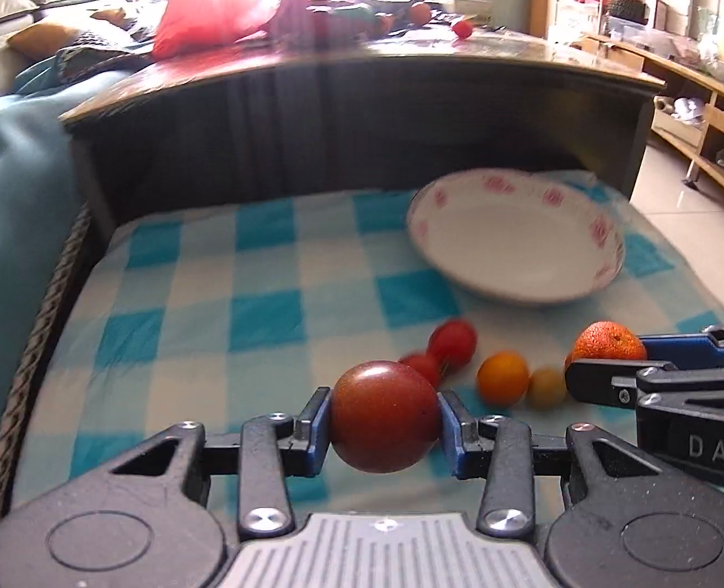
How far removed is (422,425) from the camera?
12.5 cm

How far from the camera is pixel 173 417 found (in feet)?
0.760

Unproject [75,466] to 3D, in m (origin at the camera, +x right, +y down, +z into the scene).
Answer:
(-0.183, 0.107, 0.196)

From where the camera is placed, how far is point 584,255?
1.009 ft

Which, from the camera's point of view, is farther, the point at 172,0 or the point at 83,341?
the point at 172,0

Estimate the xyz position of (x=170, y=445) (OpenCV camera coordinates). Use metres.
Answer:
(-0.045, 0.035, 0.084)

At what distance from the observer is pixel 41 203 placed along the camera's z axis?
0.266 m

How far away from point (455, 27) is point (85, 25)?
1191 millimetres

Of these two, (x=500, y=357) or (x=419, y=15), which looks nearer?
(x=500, y=357)

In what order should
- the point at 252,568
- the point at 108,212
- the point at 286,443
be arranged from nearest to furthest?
1. the point at 252,568
2. the point at 286,443
3. the point at 108,212

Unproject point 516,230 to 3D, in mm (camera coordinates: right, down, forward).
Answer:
(135, -57, 342)

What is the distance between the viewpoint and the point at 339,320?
29.0cm

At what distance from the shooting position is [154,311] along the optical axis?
29.9 cm

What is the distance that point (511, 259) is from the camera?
31.8 centimetres

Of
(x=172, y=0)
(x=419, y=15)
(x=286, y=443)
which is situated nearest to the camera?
(x=286, y=443)

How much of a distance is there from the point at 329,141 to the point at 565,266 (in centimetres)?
23.6

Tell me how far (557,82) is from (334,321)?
31.7 centimetres

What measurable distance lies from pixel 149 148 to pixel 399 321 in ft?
0.916

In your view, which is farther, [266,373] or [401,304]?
[401,304]

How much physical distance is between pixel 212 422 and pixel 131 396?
67 mm

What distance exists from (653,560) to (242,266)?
336 mm

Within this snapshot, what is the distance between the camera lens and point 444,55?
0.309 m

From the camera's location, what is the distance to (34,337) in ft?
0.801
